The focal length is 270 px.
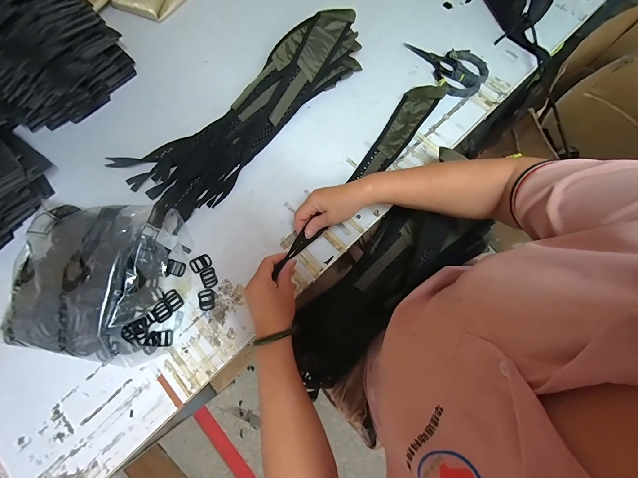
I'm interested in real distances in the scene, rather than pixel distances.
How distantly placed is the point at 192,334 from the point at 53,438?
0.257 m

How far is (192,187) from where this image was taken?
524 mm

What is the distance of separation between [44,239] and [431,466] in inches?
25.62

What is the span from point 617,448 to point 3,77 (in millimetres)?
838

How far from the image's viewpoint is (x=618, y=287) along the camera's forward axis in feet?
0.615

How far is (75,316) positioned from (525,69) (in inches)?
37.92

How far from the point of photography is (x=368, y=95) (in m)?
0.577

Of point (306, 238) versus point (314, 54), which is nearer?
point (306, 238)

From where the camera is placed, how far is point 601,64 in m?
1.010

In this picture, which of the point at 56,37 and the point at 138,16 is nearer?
the point at 56,37

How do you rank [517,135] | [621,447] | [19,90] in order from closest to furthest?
[621,447] → [19,90] → [517,135]

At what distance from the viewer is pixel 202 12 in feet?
2.142

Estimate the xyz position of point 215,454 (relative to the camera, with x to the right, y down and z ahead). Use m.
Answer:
(-0.400, 0.837, 1.054)

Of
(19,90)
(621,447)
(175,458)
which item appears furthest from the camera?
(175,458)

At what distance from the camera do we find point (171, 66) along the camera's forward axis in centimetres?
64.0

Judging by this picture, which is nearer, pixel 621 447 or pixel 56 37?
pixel 621 447

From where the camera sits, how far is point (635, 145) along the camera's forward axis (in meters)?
1.066

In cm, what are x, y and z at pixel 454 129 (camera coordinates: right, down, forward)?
(27.0, -21.8, 54.1)

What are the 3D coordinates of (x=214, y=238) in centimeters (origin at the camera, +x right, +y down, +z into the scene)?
(-19.4, -0.1, 50.7)

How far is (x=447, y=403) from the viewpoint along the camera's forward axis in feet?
0.733

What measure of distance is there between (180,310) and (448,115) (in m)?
0.632

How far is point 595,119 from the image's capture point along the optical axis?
3.521 ft

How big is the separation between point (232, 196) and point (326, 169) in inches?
7.46
